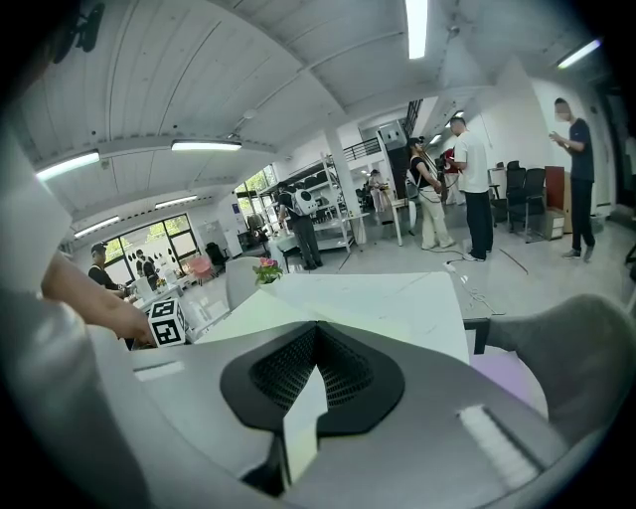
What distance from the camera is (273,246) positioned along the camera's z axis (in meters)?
2.784

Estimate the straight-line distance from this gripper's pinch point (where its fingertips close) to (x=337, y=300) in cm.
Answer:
37.2

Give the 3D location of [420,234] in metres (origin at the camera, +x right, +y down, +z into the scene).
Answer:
(2.040, -0.276, 2.678)

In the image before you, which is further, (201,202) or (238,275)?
(201,202)

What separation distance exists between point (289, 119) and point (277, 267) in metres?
3.214

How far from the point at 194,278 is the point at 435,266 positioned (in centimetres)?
652.4

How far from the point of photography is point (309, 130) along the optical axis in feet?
9.417

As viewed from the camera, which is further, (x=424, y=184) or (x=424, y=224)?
(x=424, y=224)

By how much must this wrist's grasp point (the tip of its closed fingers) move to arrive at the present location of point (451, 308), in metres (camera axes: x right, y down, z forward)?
(0.308, 0.086, 0.155)

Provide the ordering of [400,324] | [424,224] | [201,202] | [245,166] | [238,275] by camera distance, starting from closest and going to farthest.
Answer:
[400,324] < [238,275] < [424,224] < [245,166] < [201,202]

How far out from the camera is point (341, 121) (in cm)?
260.5

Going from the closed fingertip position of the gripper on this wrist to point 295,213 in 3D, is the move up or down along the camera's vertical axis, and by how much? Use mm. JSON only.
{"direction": "up", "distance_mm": 626}

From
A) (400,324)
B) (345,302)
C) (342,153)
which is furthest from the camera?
(342,153)

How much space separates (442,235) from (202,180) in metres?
5.641

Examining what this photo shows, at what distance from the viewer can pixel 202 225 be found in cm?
459.5

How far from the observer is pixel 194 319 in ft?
7.303

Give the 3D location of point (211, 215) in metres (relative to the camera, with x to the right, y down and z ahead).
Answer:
(-4.083, -1.231, 4.875)

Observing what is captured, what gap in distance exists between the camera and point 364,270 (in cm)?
210.4

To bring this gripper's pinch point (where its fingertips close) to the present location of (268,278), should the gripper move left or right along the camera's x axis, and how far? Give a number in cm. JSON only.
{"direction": "left", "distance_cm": 19.2}

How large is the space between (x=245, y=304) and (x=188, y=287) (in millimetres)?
5677

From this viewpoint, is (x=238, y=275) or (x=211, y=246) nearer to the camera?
(x=238, y=275)

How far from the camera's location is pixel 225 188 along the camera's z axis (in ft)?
14.674

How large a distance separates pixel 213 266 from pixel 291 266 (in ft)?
11.690

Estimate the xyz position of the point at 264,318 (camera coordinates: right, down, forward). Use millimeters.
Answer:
(-187, 243, 469)

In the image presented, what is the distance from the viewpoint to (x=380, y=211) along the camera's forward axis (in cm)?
481.8

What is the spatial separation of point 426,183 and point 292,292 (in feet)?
7.171

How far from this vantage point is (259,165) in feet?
12.313
